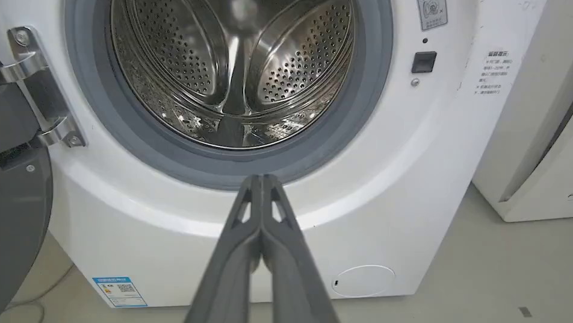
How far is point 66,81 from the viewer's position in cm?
31.2

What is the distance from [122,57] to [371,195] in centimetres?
38.9

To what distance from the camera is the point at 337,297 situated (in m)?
0.578

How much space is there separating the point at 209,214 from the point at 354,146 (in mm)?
236

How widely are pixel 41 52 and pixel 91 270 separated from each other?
1.227ft

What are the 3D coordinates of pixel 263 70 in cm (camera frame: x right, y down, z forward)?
(-5.4, -21.2, 68.8)

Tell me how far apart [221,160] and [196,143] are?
0.178ft

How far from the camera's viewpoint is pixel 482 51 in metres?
0.303

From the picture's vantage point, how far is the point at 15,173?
0.287 metres

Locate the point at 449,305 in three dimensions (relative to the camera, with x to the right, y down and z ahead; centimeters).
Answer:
(33.0, 29.1, 60.2)

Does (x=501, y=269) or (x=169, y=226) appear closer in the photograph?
(x=169, y=226)

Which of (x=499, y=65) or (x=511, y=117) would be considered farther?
(x=511, y=117)

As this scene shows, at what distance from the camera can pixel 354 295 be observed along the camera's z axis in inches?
22.81

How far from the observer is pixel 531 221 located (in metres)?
0.768

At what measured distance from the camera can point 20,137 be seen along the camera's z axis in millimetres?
281

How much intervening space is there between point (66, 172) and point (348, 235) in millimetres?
407

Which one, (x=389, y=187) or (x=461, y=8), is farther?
(x=389, y=187)

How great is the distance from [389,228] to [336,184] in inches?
4.53

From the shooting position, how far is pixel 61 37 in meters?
0.285

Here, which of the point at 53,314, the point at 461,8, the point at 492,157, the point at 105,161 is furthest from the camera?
the point at 492,157

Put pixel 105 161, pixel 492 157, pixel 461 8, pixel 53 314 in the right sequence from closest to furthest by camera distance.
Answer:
1. pixel 461 8
2. pixel 105 161
3. pixel 53 314
4. pixel 492 157

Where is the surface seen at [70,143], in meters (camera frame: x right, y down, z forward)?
(-0.275, -0.023, 0.354)

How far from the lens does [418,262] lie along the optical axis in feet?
1.706
